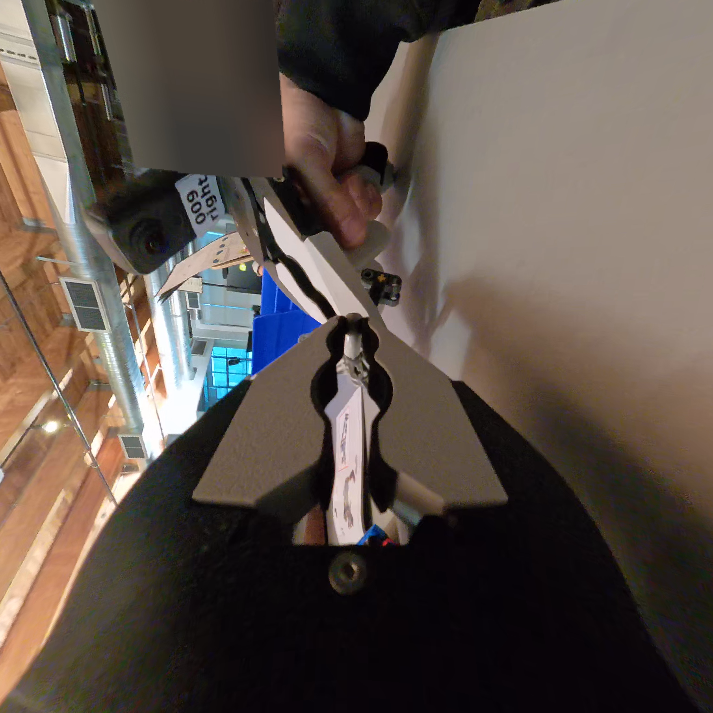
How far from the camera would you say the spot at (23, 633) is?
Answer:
The spot at (23, 633) sits about 3.583 metres away.
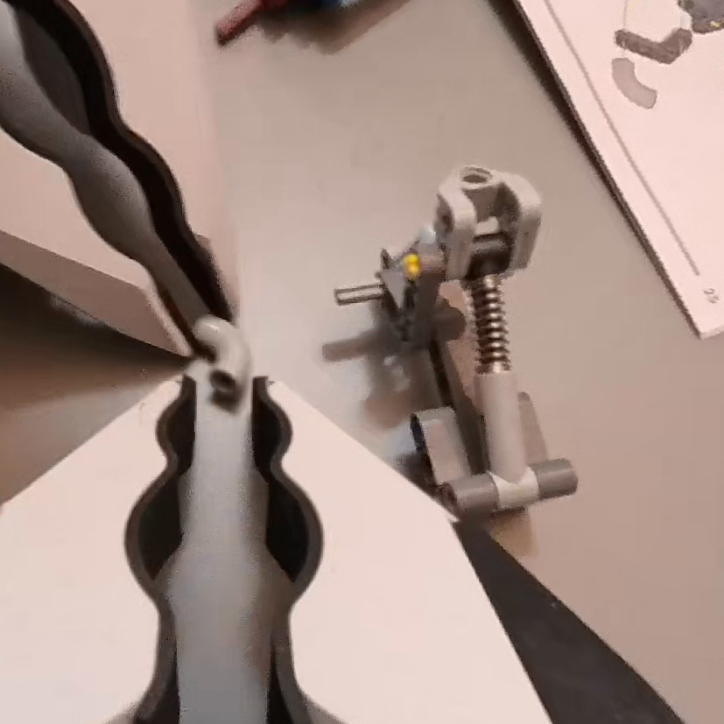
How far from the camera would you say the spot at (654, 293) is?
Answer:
The spot at (654, 293) sits about 0.192 metres away.
